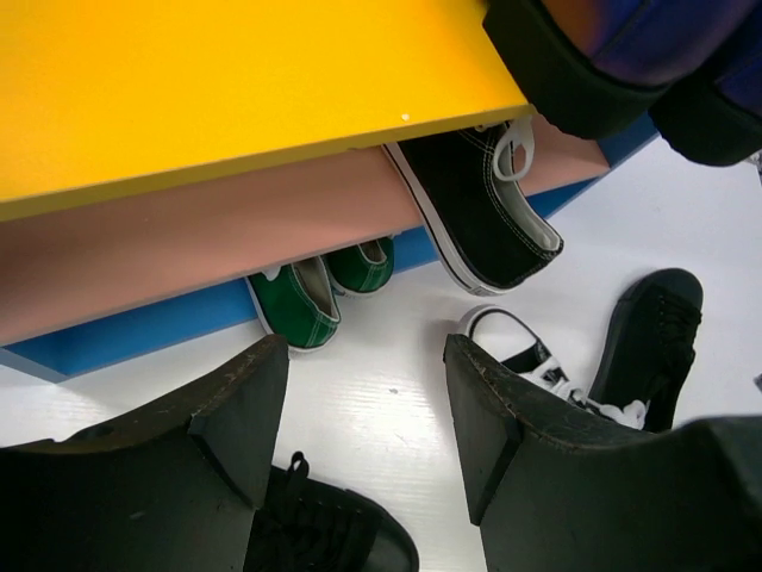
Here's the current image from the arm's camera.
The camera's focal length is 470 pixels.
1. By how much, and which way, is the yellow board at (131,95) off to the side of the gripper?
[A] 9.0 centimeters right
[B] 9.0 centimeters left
[B]
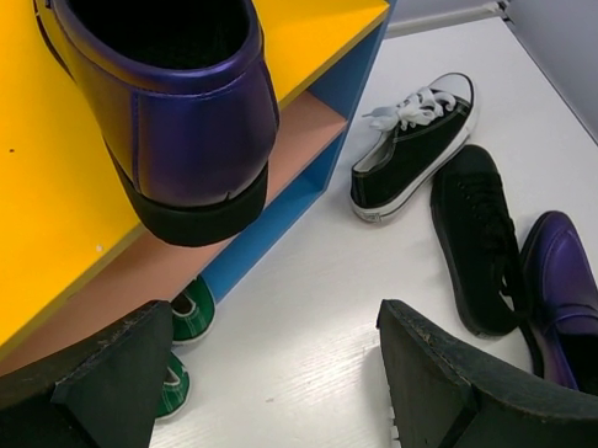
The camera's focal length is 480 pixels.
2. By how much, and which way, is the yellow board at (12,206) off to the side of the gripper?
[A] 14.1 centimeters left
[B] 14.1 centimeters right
[A]
